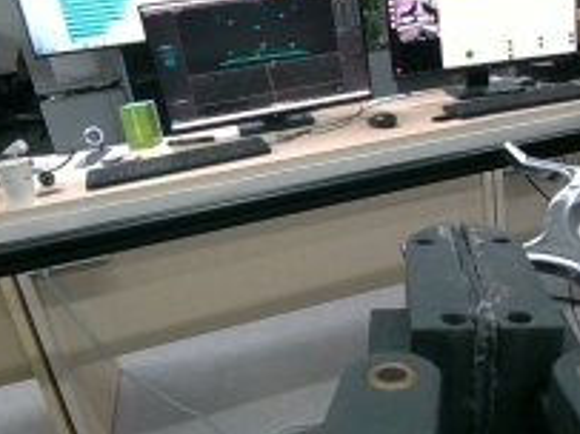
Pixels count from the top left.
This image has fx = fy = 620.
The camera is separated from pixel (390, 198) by 1.6 m.
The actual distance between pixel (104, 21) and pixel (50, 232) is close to 4.0 m.
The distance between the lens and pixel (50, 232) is 1.1 m.
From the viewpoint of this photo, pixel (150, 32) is 1.8 m away.
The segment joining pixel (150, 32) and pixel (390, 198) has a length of 0.8 m.
